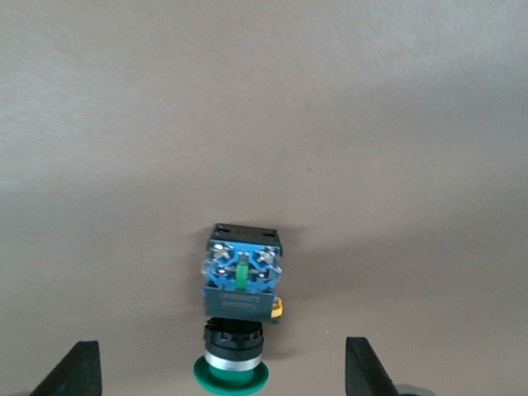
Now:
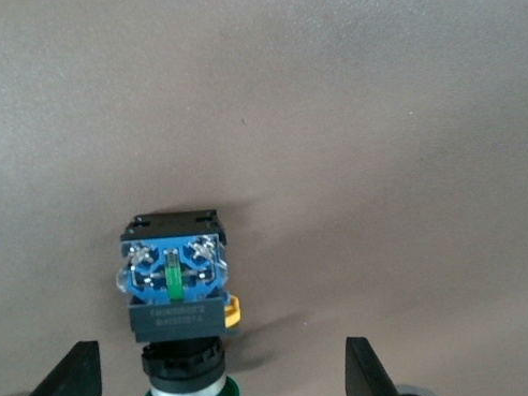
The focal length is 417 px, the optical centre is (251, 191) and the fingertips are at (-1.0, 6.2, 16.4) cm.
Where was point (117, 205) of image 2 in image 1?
[205, 213]
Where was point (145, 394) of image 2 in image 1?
[199, 357]
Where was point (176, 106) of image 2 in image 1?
[262, 150]
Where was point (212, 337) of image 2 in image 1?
[259, 323]
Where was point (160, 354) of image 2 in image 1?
[219, 328]
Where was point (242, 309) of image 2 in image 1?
[283, 307]
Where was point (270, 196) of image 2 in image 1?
[319, 227]
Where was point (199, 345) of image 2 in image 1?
[248, 326]
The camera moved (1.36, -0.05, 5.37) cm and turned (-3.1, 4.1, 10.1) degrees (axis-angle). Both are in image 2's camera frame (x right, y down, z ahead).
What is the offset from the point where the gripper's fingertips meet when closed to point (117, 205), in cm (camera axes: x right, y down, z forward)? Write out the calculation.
In image 1: (205, 213)
Lens distortion: small
Corrected for the turn = (205, 213) rotated by (3.1, -4.1, -10.1) degrees = (177, 201)
Disparity in x = 177 - 117 = 60 px
Pixels from centre = 177 - 251 = -74 px
Depth = (focal length · move right - pixels from centre · move ahead) / disparity = (417 · 1.36 - (-74) · 5.37) / 60 = (567.12 - (-397.38)) / 60 = 964.5 / 60 = 16.1 cm
Right of the camera = (x - centre x) · depth / focal length = (117 - 251) · 16.1 / 417 = -5.2 cm
Down from the camera = (y - centre y) · depth / focal length = (205 - 191) · 16.1 / 417 = 0.5 cm
Offset = (right, down, depth) - fingertips = (-5.2, 0.5, 16.1) - (-1.0, 6.2, 16.4) = (-4.2, -5.7, -0.3) cm
Is that point where the fingertips would close? no
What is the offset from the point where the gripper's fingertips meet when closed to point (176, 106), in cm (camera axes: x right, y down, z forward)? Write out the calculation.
In image 1: (262, 150)
Lens distortion: small
Corrected for the turn = (262, 150) rotated by (3.1, -4.1, -10.1) degrees = (223, 128)
Disparity in x = 223 - 176 = 47 px
Pixels from centre = 223 - 251 = -28 px
Depth = (focal length · move right - pixels from centre · move ahead) / disparity = (417 · 1.36 - (-28) · 5.37) / 47 = (567.12 - (-150.36)) / 47 = 717.48 / 47 = 15.3 cm
Right of the camera = (x - centre x) · depth / focal length = (176 - 251) · 15.3 / 417 = -2.8 cm
Down from the camera = (y - centre y) · depth / focal length = (106 - 191) · 15.3 / 417 = -3.1 cm
Offset = (right, down, depth) - fingertips = (-2.8, -3.1, 15.3) - (-1.0, 6.2, 16.4) = (-1.8, -9.3, -1.1) cm
Is that point where the fingertips would close? no
